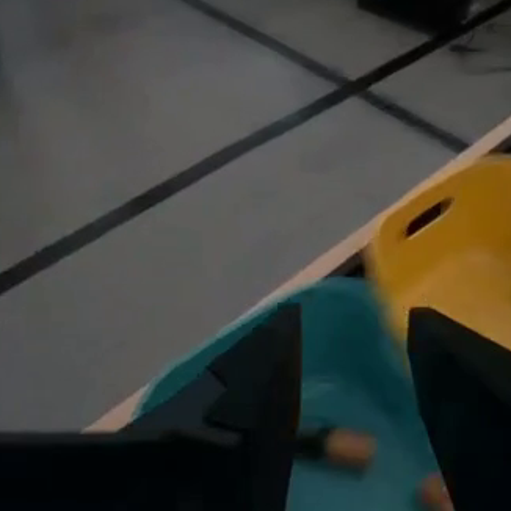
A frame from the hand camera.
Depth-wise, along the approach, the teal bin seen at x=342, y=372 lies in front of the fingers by 8.4 centimeters.
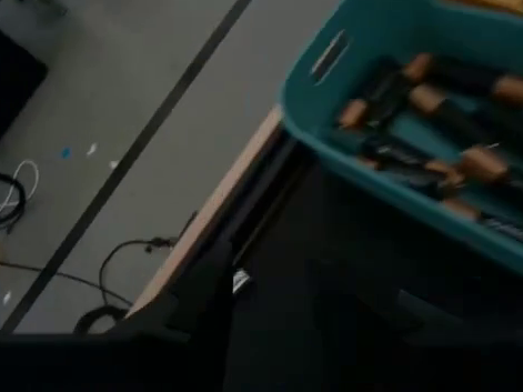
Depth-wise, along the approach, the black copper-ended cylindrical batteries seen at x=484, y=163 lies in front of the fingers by 6.5 centimeters.
